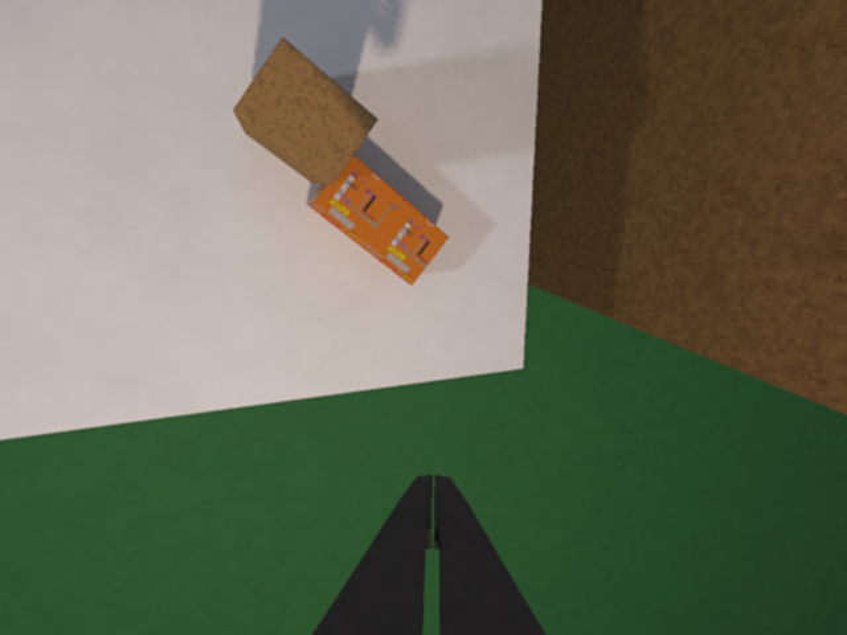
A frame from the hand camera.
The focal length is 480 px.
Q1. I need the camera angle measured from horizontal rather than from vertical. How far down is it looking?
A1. 67 deg

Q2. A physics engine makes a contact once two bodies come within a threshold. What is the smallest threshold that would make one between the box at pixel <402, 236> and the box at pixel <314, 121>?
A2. 0.3 in

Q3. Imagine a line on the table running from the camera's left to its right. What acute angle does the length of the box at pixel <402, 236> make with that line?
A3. 40 deg

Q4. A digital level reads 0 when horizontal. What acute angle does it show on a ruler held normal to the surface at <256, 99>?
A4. 90 deg

